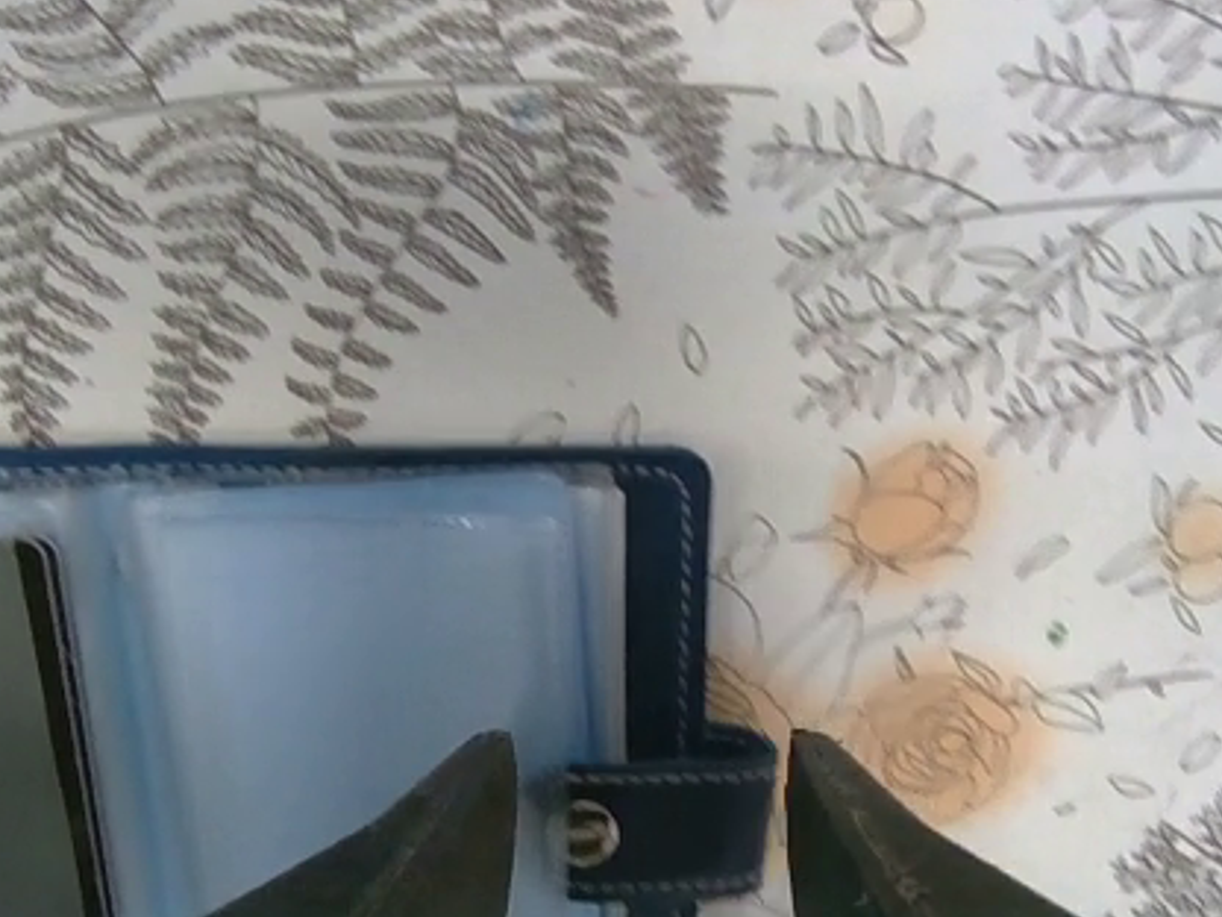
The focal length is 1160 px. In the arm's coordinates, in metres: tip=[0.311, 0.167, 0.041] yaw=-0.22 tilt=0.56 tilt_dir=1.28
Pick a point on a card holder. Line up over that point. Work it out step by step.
Card holder: pixel (668, 821)
Spot straight below the gripper: (643, 707)
Error right in the image ≈ 0.004 m
Error up in the image ≈ -0.012 m
Image right, in the arm's axes = (cos(yaw), sin(yaw)) = (cos(-0.22), sin(-0.22)) = (0.976, -0.218)
Image up, in the arm's axes = (-sin(yaw), cos(yaw)) = (0.218, 0.976)
Move = error right · image right + error up · image up = 0.004 · (0.976, -0.218) + (-0.012) · (0.218, 0.976) = (0.001, -0.013) m
Goal = tip + move = (0.311, 0.167) + (0.001, -0.013) = (0.312, 0.154) m
Length of the move = √(0.001² + (-0.013)²) = 0.013 m
Lined up already (within 0.02 m)? 0.013 < 0.02, so yes
